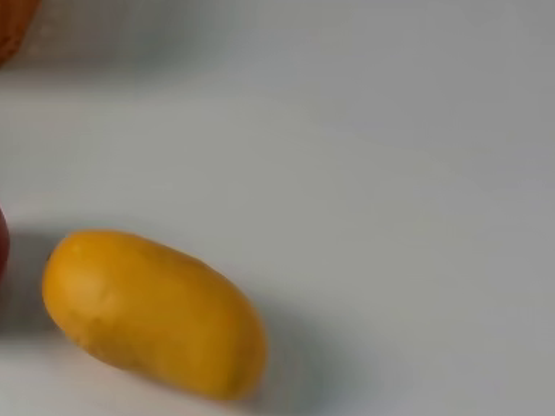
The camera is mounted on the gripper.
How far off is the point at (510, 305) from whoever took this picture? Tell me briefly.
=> I'd say 45.4cm.
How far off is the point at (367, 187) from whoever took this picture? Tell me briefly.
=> I'd say 50.6cm.
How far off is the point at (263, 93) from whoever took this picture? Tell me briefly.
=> I'd say 56.0cm.
